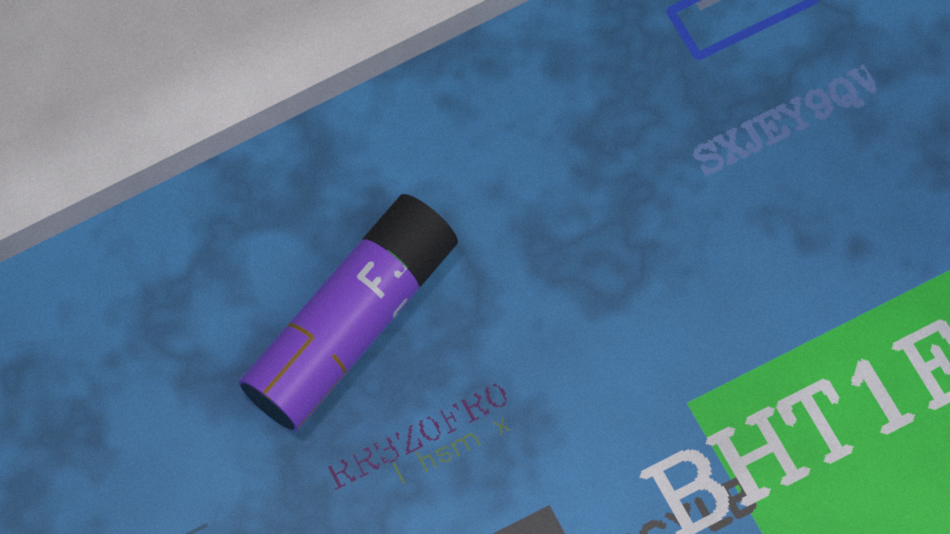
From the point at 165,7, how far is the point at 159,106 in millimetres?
31

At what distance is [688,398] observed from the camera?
0.732 meters

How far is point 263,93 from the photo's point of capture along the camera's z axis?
2.476 ft

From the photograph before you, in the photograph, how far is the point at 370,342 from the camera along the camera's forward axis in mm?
729

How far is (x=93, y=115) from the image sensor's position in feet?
2.472

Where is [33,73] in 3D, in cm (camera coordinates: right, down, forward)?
(-12.6, -5.5, 75.9)

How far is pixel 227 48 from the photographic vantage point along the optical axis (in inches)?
29.93

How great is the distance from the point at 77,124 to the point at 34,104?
1.4 cm

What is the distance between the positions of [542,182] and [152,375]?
4.82 inches

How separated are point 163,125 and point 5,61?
0.165ft

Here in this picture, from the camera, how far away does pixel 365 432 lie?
731 millimetres

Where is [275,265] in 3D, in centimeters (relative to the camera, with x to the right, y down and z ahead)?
(-5.6, 0.0, 75.0)

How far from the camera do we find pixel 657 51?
2.530 feet

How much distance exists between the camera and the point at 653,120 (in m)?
0.763
